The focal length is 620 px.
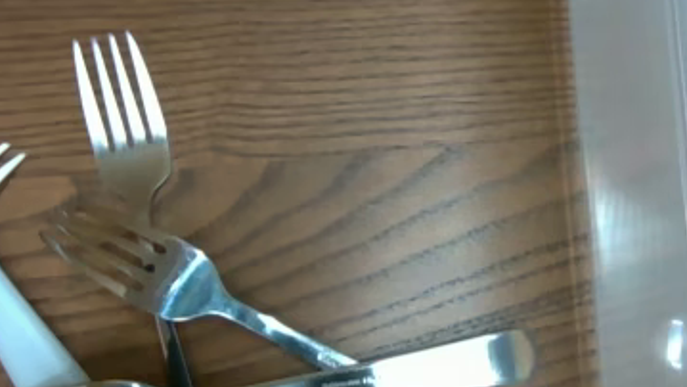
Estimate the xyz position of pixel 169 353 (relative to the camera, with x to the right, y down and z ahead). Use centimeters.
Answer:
(-5.8, 5.4, 21.5)

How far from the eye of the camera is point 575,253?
0.224 metres

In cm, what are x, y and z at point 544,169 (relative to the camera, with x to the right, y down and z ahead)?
(7.7, -0.9, 23.0)

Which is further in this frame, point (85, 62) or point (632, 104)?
point (85, 62)

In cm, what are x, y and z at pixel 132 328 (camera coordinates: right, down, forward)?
(-7.1, 4.6, 21.8)

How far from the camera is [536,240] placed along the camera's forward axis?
0.225m

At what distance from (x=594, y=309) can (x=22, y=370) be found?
0.195 m

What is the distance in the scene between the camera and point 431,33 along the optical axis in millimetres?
240

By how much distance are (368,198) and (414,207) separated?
17mm

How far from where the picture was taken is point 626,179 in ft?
0.711

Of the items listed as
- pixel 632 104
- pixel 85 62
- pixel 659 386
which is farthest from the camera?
pixel 85 62

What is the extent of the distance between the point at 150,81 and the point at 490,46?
0.126 metres

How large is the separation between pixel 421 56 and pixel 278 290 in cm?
10.2

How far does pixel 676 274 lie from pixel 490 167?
0.093m

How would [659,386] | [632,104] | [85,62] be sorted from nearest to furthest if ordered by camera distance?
[632,104]
[659,386]
[85,62]

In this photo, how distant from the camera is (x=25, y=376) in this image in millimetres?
205

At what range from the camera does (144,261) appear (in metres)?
0.219

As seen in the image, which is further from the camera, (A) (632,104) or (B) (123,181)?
(B) (123,181)

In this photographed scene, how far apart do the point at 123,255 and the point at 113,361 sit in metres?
0.036

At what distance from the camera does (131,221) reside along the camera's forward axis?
224 millimetres

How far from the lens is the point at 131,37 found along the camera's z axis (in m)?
0.238

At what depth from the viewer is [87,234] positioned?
0.224m
